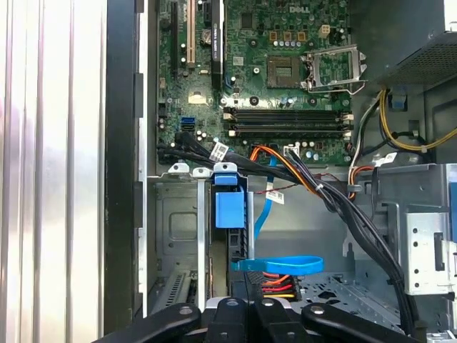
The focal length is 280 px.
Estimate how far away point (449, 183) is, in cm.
21.3
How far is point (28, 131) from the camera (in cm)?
35.8
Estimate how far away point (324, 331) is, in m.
0.105
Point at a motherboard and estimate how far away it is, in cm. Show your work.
Position in the image: (233, 66)
Endpoints: (158, 82), (330, 82)
Apparent size = 330 - 158 = 172 px
Actual size ~ 21.6 cm
Depth = focal length * actual size / apparent size = 280 * 21.6 / 172 = 35.2 cm
